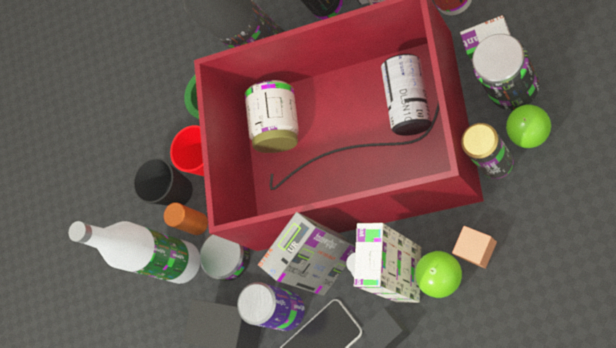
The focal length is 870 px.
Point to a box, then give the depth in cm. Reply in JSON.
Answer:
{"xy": [307, 255], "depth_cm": 129.7}

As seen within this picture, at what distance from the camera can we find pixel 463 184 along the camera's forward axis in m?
1.263

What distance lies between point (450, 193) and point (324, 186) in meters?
0.259

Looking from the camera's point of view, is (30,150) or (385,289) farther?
(30,150)

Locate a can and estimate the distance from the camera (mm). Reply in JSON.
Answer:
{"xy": [224, 258], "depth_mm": 1484}

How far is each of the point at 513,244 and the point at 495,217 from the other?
5.2 centimetres

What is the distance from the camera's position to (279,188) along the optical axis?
1512mm

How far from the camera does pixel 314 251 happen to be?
1.308 m

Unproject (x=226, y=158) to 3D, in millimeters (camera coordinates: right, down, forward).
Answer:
(-137, -26, 1450)

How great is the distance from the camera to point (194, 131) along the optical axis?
1506 millimetres

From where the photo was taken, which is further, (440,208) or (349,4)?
(349,4)

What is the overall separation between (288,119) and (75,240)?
0.408 metres

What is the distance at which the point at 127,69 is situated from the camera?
1.713m

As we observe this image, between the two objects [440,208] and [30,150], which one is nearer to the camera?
[440,208]

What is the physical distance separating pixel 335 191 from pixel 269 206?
0.125m

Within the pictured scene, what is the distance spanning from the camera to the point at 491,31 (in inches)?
54.85

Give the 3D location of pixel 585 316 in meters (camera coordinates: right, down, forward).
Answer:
(0.405, 0.209, 1.266)

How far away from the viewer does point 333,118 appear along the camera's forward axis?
1504 mm

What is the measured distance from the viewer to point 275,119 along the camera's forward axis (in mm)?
1456
